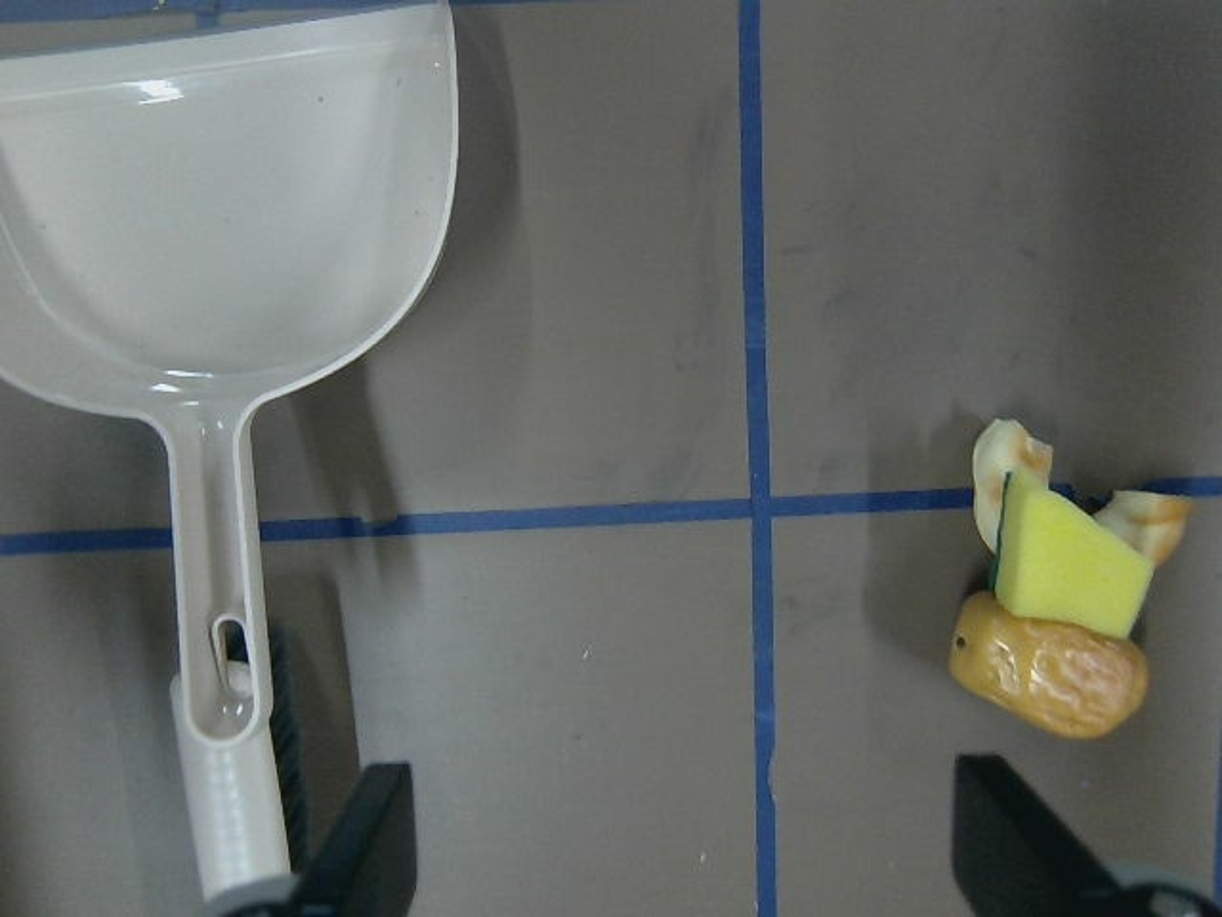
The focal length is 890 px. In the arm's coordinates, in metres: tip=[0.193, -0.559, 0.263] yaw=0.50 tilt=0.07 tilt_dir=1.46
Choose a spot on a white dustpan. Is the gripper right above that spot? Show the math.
White dustpan: at (226, 201)
Where the gripper would land: (623, 555)
Error right in the picture ≈ -0.175 m
Error up in the picture ≈ 0.167 m
Picture right, in the arm's axes = (cos(yaw), sin(yaw)) = (cos(0.50), sin(0.50)) = (0.878, 0.479)
Picture up, in the arm's axes = (-sin(yaw), cos(yaw)) = (-0.479, 0.878)
Move = error right * picture right + error up * picture up = -0.175 * (0.878, 0.479) + 0.167 * (-0.479, 0.878) = (-0.234, 0.063) m
Goal = tip + move = (0.193, -0.559) + (-0.234, 0.063) = (-0.041, -0.496) m
Length of the move = sqrt((-0.234)^2 + 0.063^2) = 0.242 m
Lined up (within 0.02 m)? 0.242 >= 0.02, so no
